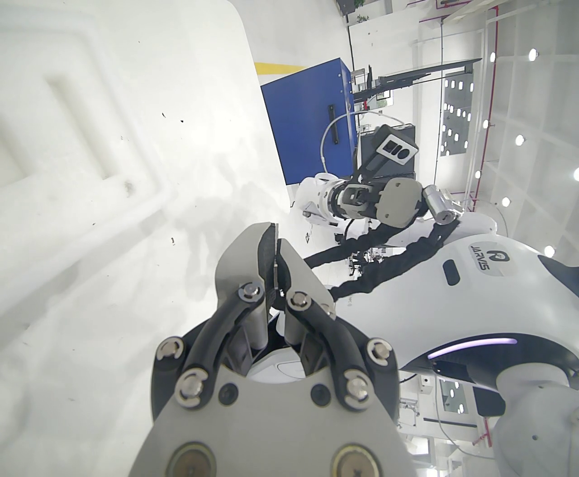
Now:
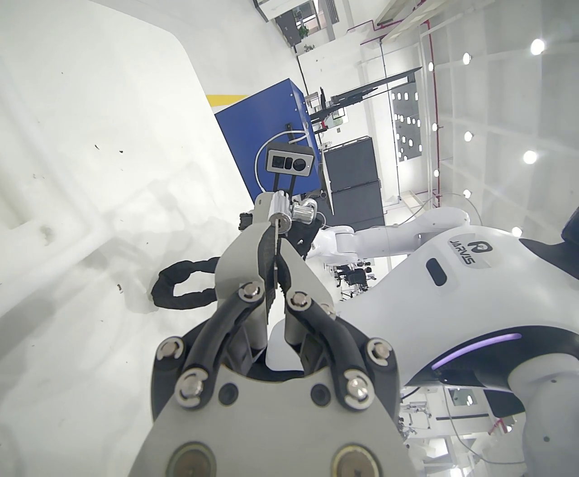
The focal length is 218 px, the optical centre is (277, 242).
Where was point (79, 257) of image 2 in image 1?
[151, 210]
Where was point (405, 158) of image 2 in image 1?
[447, 153]
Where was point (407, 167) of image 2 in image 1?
[447, 163]
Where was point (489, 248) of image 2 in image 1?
[506, 259]
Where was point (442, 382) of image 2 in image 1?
[435, 372]
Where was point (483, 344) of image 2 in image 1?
[480, 343]
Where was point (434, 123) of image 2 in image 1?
[485, 119]
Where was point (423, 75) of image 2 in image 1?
[483, 65]
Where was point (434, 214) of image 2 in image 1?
[463, 218]
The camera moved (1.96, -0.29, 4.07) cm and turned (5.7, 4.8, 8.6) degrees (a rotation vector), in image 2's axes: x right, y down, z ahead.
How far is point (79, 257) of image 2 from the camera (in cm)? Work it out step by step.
Same point in image 1: (151, 210)
Lens distortion: too large to triangulate
Estimated depth ≈ 19.7 cm
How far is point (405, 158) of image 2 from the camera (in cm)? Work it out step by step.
Same point in image 1: (447, 153)
Lens distortion: too large to triangulate
Estimated depth ≈ 606.4 cm
